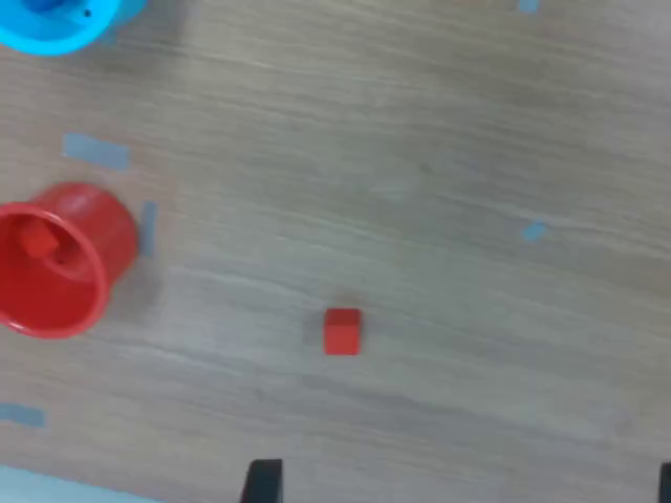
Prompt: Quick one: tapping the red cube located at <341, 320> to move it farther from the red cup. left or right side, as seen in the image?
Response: Left

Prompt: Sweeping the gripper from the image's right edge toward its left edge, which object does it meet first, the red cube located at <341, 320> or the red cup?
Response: The red cube

